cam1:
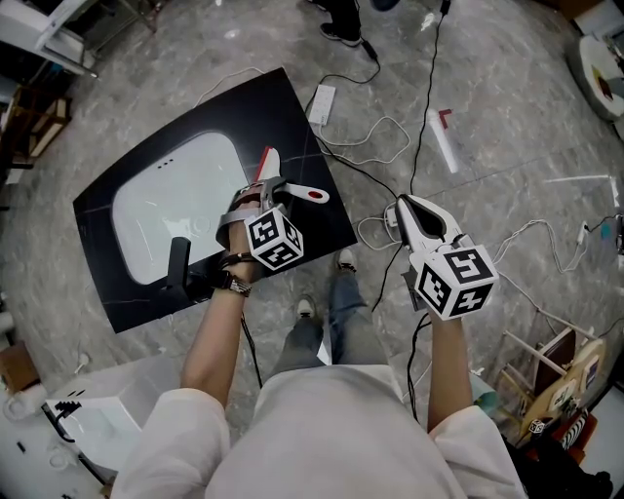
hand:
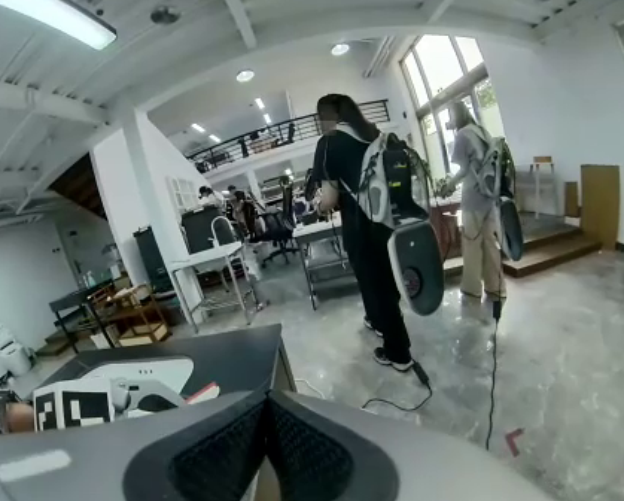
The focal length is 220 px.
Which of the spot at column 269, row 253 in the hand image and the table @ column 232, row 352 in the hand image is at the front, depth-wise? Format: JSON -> {"result": "table @ column 232, row 352 in the hand image"}
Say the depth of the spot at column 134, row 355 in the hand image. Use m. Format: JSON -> {"result_m": 0.51}
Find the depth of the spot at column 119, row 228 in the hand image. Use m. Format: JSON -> {"result_m": 2.40}
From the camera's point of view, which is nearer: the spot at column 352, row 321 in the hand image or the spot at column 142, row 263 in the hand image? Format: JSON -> {"result": "spot at column 352, row 321 in the hand image"}
